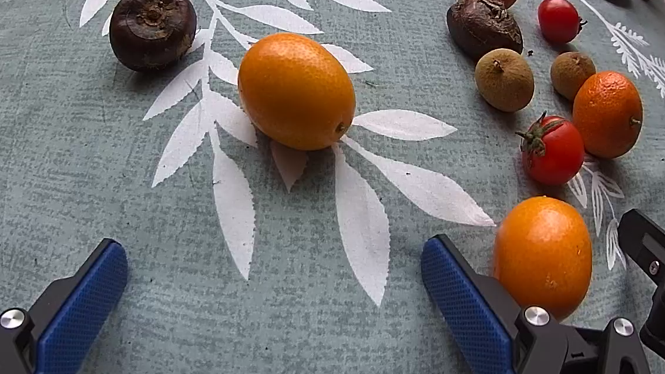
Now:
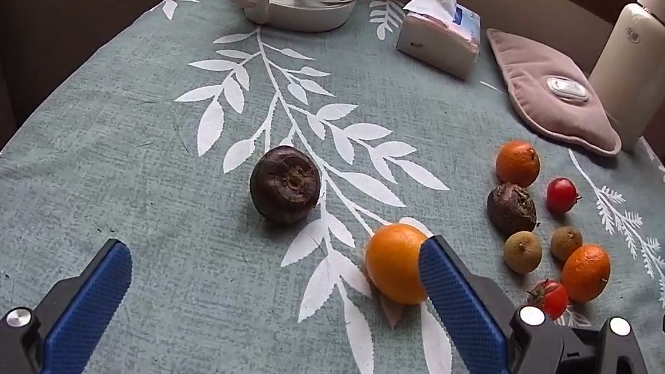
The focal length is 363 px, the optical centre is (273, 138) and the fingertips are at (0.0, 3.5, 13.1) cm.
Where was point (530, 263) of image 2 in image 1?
[516, 91]
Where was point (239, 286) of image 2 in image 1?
[91, 150]
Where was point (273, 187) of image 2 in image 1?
[124, 28]
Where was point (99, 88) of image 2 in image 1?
out of view
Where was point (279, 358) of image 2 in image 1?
[124, 236]
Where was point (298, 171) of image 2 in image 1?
[157, 4]
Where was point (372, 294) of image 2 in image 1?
[257, 141]
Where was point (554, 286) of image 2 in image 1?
[558, 123]
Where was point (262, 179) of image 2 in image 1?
[115, 23]
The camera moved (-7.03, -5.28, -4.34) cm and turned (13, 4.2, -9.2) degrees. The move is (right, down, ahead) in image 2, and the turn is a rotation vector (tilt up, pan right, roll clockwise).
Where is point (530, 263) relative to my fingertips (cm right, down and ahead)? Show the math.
In image 1: (516, 91)
Lens distortion: too large to triangulate
Depth by eye ≈ 17.6 cm
Right of the camera ≈ 16.2 cm
Down from the camera ≈ 7.9 cm
From the fingertips = (right, down, depth) − fingertips = (16.2, 7.9, 17.6) − (0.0, 3.5, 13.1) = (16.2, 4.4, 4.5) cm
Between the fingers? no
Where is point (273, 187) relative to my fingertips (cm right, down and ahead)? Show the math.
In image 1: (124, 28)
Lens distortion: significant, but it mostly cancels in the depth
Corrected for the turn = (124, 28) rotated by (-13, -4.2, 9.2) degrees = (113, 87)
Shift in x = 113 − 273 = -160 px
Pixels from centre = 113 − 273 = -160 px
Depth = (focal length × move right − pixels from centre × move ahead) / shift = (363 × (-7.03) − (-160) × (-4.34)) / (-160) = (-2551.89 − 694.4) / (-160) = -3246.29 / (-160) = 20.3 cm
Right of the camera = (x − centre x) × depth / focal length = (273 − 273) × 20.3 / 363 = 0.0 cm
Down from the camera = (y − centre y) × depth / focal length = (187 − 138) × 20.3 / 363 = 2.7 cm
From the fingertips = (right, down, depth) − fingertips = (0.0, 2.7, 20.3) − (0.0, 3.5, 13.1) = (0.0, -0.8, 7.2) cm
Between the fingers? no
